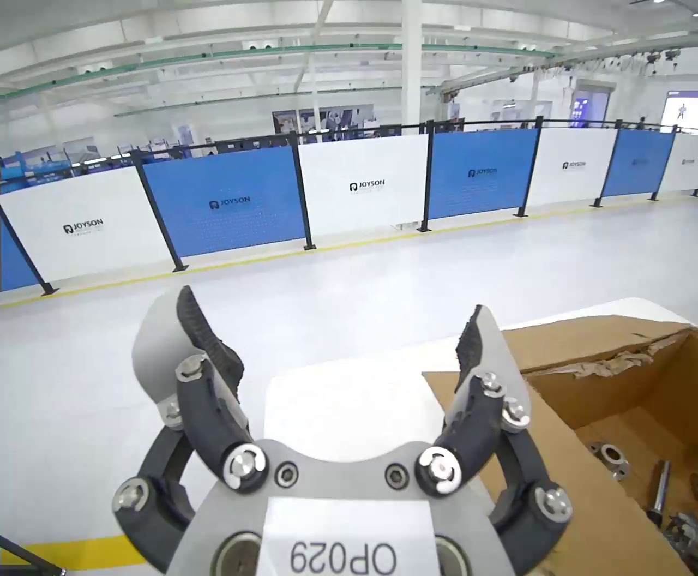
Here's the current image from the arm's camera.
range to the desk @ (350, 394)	47.2 centimeters
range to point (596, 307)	63.1 centimeters
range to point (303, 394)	47.7 centimeters
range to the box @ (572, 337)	33.9 centimeters
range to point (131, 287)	242.8 centimeters
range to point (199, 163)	235.7 centimeters
